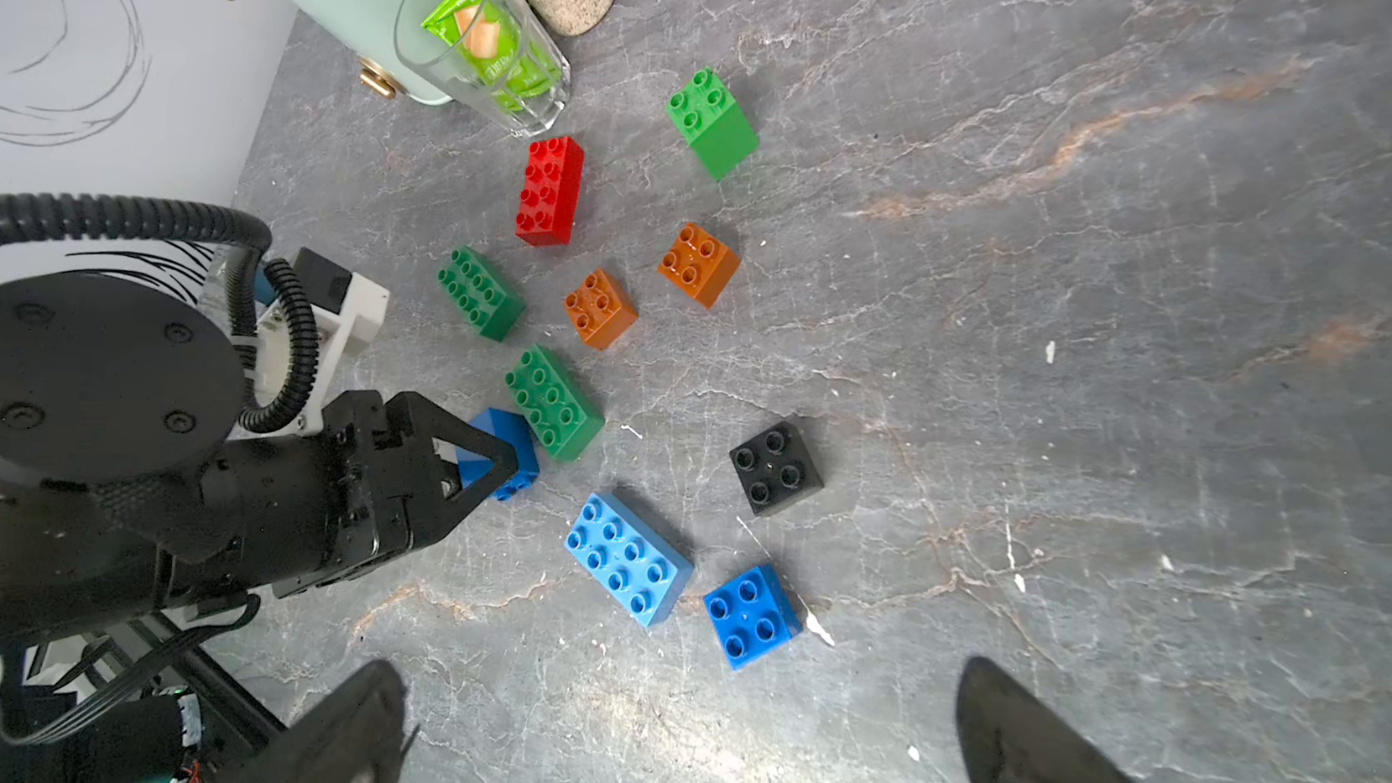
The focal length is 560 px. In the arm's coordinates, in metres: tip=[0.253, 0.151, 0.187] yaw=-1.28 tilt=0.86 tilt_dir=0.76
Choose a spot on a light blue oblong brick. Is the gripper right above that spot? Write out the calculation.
Light blue oblong brick: pixel (628, 557)
Where the gripper would land: (871, 596)
Gap right in the image ≈ -0.113 m
Gap up in the image ≈ 0.014 m
Image right, in the arm's axes = (cos(yaw), sin(yaw)) = (cos(-1.28), sin(-1.28)) = (0.287, -0.958)
Image up, in the arm's axes = (-sin(yaw), cos(yaw)) = (0.958, 0.287)
Move = gap right · image right + gap up · image up = -0.113 · (0.287, -0.958) + 0.014 · (0.958, 0.287) = (-0.019, 0.112) m
Goal = tip + move = (0.253, 0.151) + (-0.019, 0.112) = (0.234, 0.263) m
Length of the move = √((-0.019)² + 0.112²) = 0.114 m
Lined up (within 0.02 m)? 0.114 ≥ 0.02, so no
